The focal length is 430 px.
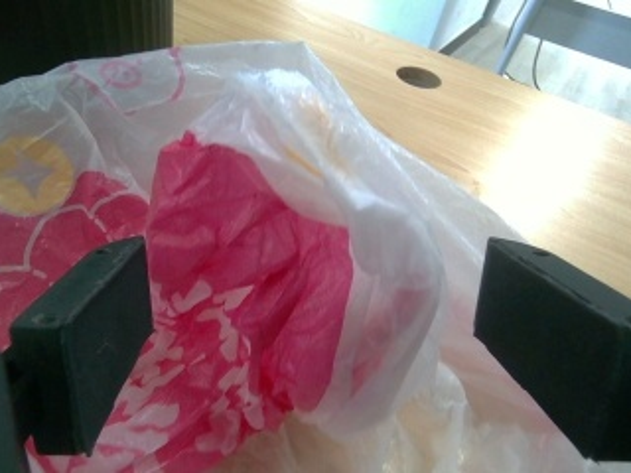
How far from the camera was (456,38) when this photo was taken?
207.9 centimetres

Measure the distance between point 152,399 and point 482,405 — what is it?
152 millimetres

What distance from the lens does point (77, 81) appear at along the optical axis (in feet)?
0.584

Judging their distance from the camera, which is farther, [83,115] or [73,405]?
[83,115]

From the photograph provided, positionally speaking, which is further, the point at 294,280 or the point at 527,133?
the point at 527,133

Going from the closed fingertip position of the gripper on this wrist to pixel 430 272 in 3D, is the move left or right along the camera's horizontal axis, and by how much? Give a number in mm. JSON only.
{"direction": "right", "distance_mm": 29}

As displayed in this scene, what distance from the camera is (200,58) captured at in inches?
7.87

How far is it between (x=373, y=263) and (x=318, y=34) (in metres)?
0.481

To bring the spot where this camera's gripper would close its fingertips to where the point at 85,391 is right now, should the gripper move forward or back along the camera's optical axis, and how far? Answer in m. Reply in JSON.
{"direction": "back", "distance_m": 0.047}

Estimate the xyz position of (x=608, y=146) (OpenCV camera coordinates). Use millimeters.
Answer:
(280, -86, 437)

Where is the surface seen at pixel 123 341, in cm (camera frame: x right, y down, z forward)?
(-3.7, 2.1, 8.0)

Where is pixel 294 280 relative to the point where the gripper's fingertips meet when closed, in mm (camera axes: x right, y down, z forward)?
(-4, 4, 8)

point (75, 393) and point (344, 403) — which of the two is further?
point (344, 403)

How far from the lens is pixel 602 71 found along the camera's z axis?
2.154 metres

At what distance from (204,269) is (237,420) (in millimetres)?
66

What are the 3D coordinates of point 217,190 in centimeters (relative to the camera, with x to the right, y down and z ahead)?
(-2.4, -1.1, 10.4)

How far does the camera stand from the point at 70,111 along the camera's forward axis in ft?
0.590

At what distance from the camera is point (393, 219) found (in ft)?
0.320

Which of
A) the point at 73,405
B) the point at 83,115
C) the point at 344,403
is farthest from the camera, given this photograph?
the point at 83,115

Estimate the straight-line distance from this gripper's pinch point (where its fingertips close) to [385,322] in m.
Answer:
0.025

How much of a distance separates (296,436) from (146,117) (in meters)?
0.163

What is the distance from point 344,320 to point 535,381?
0.048 meters

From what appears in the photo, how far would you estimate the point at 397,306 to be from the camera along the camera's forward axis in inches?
4.43

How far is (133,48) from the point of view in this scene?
22.4 cm

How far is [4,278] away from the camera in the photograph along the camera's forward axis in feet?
0.601

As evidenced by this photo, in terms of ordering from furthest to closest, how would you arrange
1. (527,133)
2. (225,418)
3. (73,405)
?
(527,133), (225,418), (73,405)
